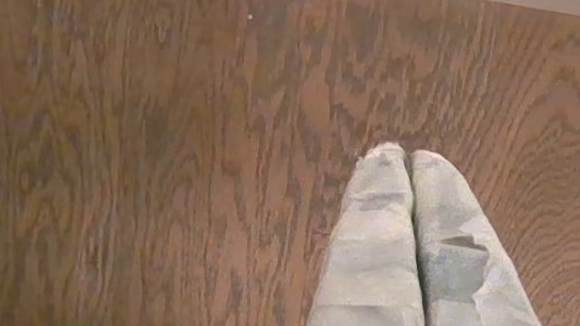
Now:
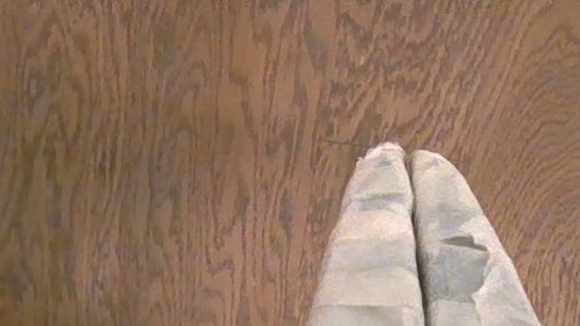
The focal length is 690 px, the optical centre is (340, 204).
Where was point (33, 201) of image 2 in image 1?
[25, 295]
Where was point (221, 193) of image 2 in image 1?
[214, 286]
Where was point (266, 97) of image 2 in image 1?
[258, 189]
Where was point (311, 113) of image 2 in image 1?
[305, 205]
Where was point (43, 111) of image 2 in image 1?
[34, 204]
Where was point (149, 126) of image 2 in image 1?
[141, 218]
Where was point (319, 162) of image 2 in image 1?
[312, 254]
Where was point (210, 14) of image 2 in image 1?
[202, 105]
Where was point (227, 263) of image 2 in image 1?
out of view
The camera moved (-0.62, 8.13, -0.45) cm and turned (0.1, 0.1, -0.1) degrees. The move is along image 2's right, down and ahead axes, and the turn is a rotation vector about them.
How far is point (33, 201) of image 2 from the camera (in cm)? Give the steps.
Match in image 1: (25, 295)
Lens distortion: small
Corrected for the turn = (25, 295) rotated by (-0.1, -0.1, 0.1) degrees = (23, 296)
Parallax in y = 296 - 201 = 95 px
Pixels from centre = 296 - 204 = 92 px
Depth = (focal length × move down - pixels from centre × move ahead) / parallax = (690 × 8.13 - 92 × (-0.45)) / 95 = (5609.7 - (-41.4)) / 95 = 5651.1 / 95 = 59.5 cm
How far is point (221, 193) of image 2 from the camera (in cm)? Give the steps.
Match in image 1: (214, 286)
Lens distortion: small
Corrected for the turn = (214, 286) rotated by (-0.1, -0.1, 0.1) degrees = (213, 287)
Parallax in y = 287 - 193 = 94 px
Pixels from centre = 287 - 204 = 83 px
Depth = (focal length × move down - pixels from centre × move ahead) / parallax = (690 × 8.13 - 83 × (-0.45)) / 94 = (5609.7 - (-37.35)) / 94 = 5647.05 / 94 = 60.1 cm
